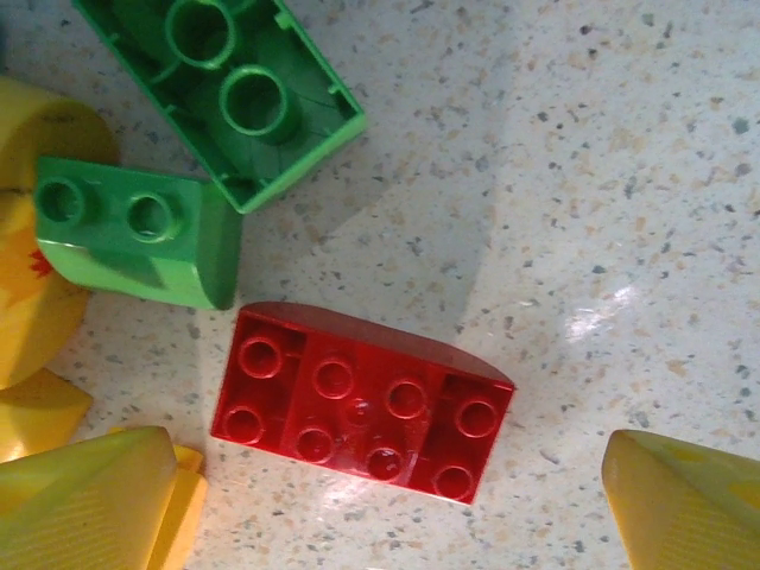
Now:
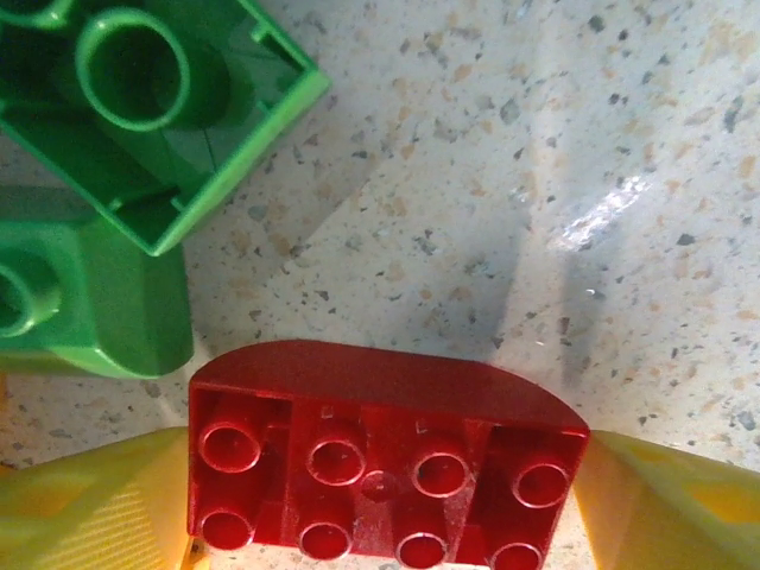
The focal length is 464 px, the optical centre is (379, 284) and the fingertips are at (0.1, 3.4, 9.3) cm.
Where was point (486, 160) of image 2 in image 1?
[463, 194]
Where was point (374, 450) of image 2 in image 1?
[360, 381]
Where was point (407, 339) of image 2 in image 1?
[393, 317]
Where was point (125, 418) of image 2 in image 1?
[167, 353]
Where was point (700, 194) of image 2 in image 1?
[608, 238]
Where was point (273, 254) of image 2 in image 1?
[306, 240]
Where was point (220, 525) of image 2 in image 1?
[240, 423]
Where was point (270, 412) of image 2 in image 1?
[290, 345]
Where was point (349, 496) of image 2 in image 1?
[336, 417]
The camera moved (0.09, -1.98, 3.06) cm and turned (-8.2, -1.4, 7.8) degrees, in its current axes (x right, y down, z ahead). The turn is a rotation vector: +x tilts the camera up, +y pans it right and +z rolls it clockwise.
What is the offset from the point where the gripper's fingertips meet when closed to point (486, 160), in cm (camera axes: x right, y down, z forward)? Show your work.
Match in image 1: (463, 194)
Lens distortion: small
With the camera's turn undone = (463, 194) rotated by (8.2, 1.4, -7.8) degrees = (460, 110)
Parallax in y = 110 − 160 = -50 px
Pixels from centre = 110 − 284 = -174 px
Depth = (focal length × move down − pixels from centre × move ahead) / parallax = (464 × (-1.98) − (-174) × 3.06) / (-50) = (-918.72 − (-532.44)) / (-50) = -386.28 / (-50) = 7.7 cm
Right of the camera = (x − centre x) × depth / focal length = (486 − 379) × 7.7 / 464 = 1.8 cm
Down from the camera = (y − centre y) × depth / focal length = (160 − 284) × 7.7 / 464 = -2.1 cm
From the fingertips = (right, down, depth) − fingertips = (1.8, -2.1, 7.7) − (0.1, 3.4, 9.3) = (1.7, -5.5, -1.6) cm
Would the fingertips close on that exact spot? no
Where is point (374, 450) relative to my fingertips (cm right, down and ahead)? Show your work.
Match in image 1: (360, 381)
Lens distortion: small
With the camera's turn undone = (360, 381) rotated by (8.2, 1.4, -7.8) degrees = (380, 314)
Parallax in y = 314 − 450 = -136 px
Pixels from centre = 314 − 284 = 30 px
Depth = (focal length × move down − pixels from centre × move ahead) / parallax = (464 × (-1.98) − 30 × 3.06) / (-136) = (-918.72 − 91.8) / (-136) = -1010.52 / (-136) = 7.4 cm
Right of the camera = (x − centre x) × depth / focal length = (374 − 379) × 7.4 / 464 = -0.1 cm
Down from the camera = (y − centre y) × depth / focal length = (450 − 284) × 7.4 / 464 = 2.6 cm
From the fingertips = (right, down, depth) − fingertips = (-0.1, 2.6, 7.4) − (0.1, 3.4, 9.3) = (-0.2, -0.8, -1.9) cm
Would the fingertips close on that exact spot? maybe
